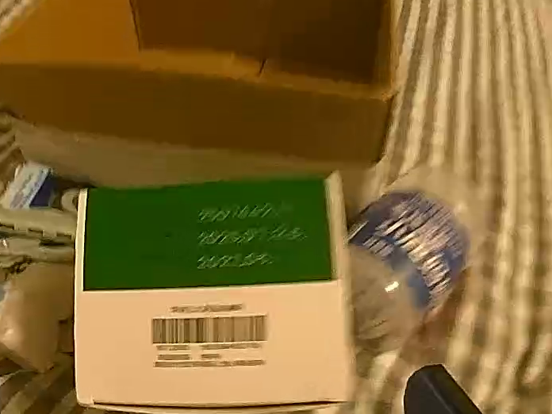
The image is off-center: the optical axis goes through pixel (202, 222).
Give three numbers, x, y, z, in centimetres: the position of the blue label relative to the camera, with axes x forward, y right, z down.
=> (20.4, 9.1, 1.4)
